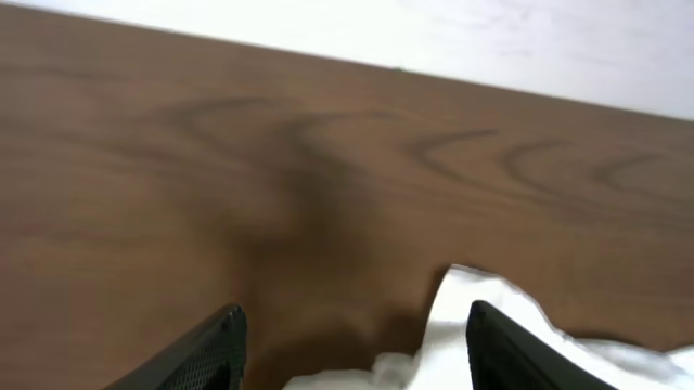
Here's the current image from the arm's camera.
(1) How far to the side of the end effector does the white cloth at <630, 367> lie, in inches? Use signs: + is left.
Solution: -7.7
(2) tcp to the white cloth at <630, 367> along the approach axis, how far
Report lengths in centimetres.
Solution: 9.5
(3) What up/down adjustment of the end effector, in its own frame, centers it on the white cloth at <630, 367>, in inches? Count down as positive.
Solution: 5.6
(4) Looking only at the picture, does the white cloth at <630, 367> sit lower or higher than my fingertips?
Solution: lower
